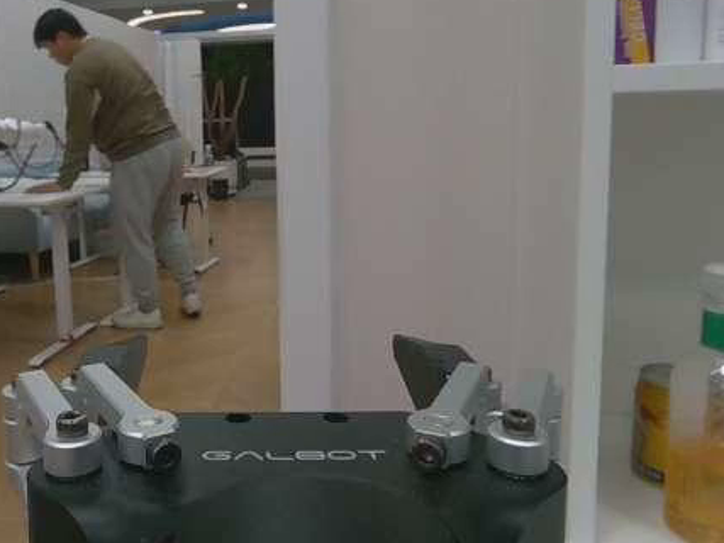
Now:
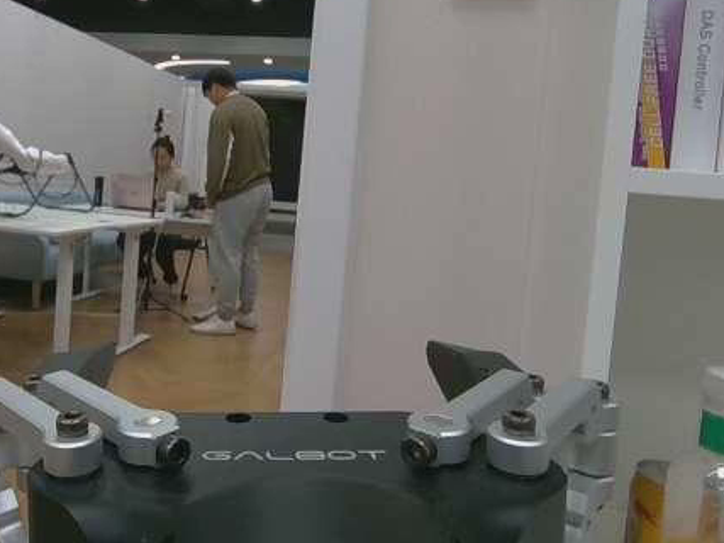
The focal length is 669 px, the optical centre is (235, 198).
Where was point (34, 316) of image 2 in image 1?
[35, 288]
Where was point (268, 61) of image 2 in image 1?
[243, 6]
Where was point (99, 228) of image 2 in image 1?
[88, 193]
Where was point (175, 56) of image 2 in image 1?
[147, 11]
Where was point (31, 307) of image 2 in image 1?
[31, 280]
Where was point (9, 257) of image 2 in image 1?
[2, 231]
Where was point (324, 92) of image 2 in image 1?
[289, 28]
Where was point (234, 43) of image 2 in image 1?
out of view
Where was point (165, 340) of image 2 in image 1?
[165, 298]
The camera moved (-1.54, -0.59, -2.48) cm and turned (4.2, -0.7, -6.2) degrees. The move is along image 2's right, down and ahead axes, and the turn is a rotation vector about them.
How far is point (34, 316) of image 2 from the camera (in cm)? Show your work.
Match in image 1: (35, 288)
Lens distortion: small
Corrected for the turn = (35, 288) rotated by (-4.2, 0.7, 6.2) degrees = (30, 316)
Disparity in x = 30 − 34 = -4 px, too small to triangulate
Depth ≈ 405.1 cm
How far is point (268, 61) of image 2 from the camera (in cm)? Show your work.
Match in image 1: (243, 6)
Lens distortion: small
Corrected for the turn = (243, 6) rotated by (-4.2, 0.7, 6.2) degrees = (269, 60)
Disparity in x = 269 − 268 = 1 px, too small to triangulate
Depth ≈ 637.6 cm
